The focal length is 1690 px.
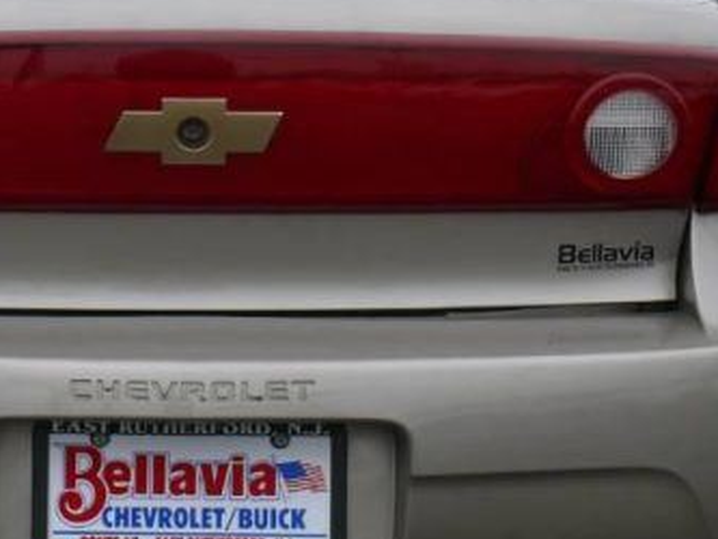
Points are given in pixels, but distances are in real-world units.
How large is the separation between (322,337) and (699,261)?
0.51m

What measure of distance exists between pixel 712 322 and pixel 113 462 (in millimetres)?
769

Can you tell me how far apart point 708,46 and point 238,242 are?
0.67 m

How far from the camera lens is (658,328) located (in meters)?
2.17

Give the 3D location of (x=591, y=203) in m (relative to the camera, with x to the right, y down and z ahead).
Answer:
(0.29, -0.08, 2.19)

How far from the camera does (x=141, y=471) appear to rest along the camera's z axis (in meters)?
2.02

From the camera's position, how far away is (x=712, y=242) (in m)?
2.24

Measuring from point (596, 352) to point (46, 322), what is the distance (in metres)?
0.67

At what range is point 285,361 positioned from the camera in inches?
78.9

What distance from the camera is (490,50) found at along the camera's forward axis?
84.2 inches

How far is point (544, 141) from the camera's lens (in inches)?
84.8

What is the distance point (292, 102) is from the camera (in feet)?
6.81

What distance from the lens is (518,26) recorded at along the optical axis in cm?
217

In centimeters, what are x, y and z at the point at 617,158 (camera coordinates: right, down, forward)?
(33, -14, 219)

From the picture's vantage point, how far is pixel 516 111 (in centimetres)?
214

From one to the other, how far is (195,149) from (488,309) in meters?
0.43

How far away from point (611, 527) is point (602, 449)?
4.3 inches

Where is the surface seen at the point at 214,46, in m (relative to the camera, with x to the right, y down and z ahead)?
(-0.18, -0.27, 2.06)
